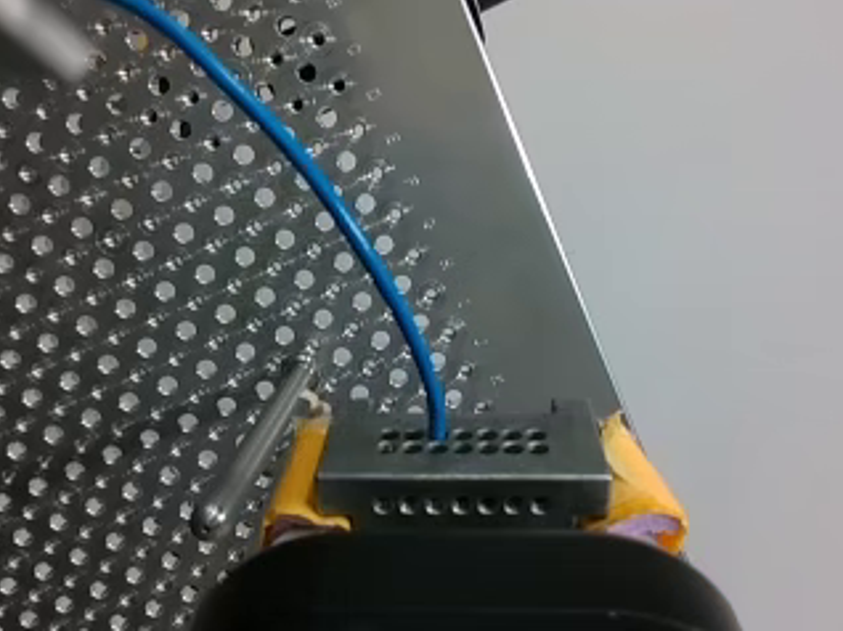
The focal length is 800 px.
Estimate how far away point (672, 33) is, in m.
0.36
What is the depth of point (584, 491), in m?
0.11
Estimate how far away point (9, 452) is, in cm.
38.2
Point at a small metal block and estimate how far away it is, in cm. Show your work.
Location: (512, 475)
Edge pixels: (318, 470), (604, 462)
Apparent size = sqrt((604 - 318)**2 + (470 - 462)**2) = 286 px
Physical size ~ 4.0 cm
Distance from the camera = focal length * physical size / apparent size = 800 * 4.0 / 286 = 11.2 cm
